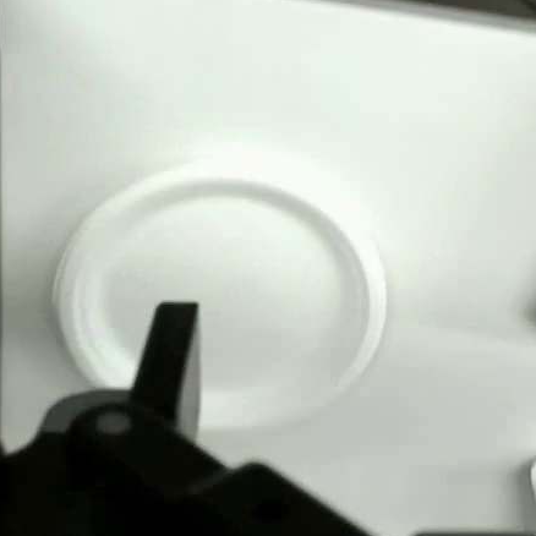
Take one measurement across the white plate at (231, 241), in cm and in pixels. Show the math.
Real size ≈ 22.0 cm
Edges: (55, 296), (384, 296)
Apparent size = 384 - 55 = 329 px
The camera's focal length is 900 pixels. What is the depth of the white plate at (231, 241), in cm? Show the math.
Distance = focal length × real size / apparent size = 900 × 22.0 / 329 = 60.2 cm
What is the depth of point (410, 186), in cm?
58.1
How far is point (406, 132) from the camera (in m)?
0.563
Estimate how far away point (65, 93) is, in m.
0.541
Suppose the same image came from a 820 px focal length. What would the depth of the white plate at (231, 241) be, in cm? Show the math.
Distance = focal length × real size / apparent size = 820 × 22.0 / 329 = 54.8 cm
